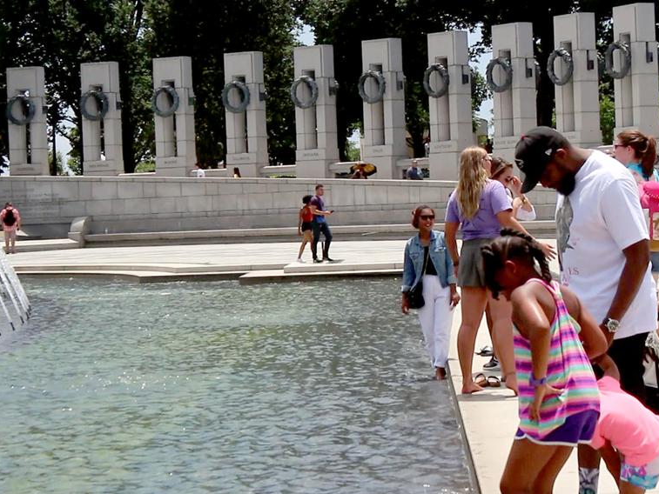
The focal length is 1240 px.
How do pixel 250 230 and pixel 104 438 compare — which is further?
pixel 250 230

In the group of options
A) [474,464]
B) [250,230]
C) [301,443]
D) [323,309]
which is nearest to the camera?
[474,464]

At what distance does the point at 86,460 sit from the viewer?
7.19 meters

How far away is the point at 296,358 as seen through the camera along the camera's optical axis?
1097cm

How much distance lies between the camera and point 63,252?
31.3 m

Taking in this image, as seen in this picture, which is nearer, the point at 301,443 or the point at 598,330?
the point at 598,330

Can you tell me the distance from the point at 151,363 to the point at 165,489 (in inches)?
180

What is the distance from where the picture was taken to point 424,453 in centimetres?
706

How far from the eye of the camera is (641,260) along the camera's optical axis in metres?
4.90

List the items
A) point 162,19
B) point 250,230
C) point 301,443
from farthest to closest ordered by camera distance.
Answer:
point 162,19
point 250,230
point 301,443

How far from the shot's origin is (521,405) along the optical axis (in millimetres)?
4624

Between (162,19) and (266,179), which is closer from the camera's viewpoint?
(266,179)

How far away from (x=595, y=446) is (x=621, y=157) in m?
2.01

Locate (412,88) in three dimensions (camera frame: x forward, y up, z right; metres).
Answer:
(50.70, 6.50, 3.38)

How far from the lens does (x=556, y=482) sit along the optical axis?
5.75 meters

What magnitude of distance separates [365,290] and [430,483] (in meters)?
11.1

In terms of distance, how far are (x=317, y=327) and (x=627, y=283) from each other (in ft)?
27.8

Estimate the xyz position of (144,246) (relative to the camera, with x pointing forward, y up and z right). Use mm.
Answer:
(32544, 11, -4847)

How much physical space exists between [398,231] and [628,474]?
26449 mm

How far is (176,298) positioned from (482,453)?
1135 centimetres

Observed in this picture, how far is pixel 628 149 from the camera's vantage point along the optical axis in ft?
20.5

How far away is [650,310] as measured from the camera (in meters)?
5.09

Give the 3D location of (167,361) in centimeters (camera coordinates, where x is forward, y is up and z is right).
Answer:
(1108, -102, -145)
